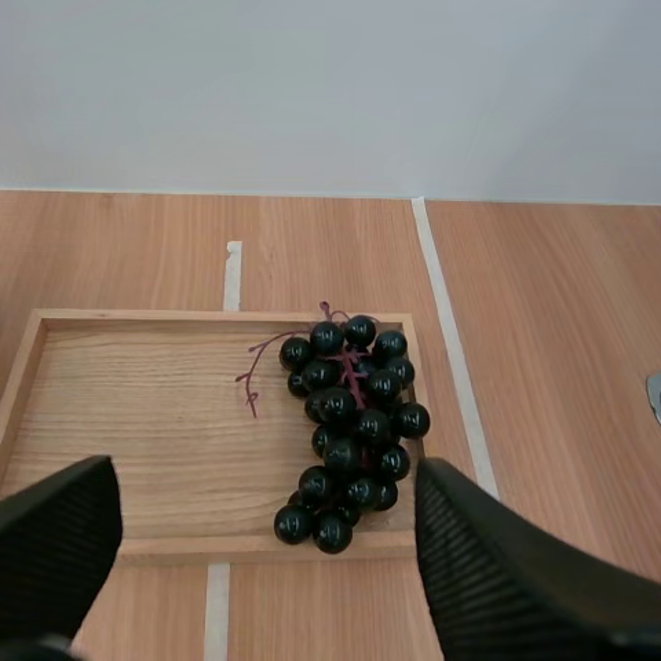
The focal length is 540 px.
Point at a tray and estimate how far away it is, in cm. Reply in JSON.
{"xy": [130, 386], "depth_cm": 34.4}
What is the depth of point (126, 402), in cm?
33.7
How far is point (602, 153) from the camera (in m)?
0.458
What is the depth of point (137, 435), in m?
0.325
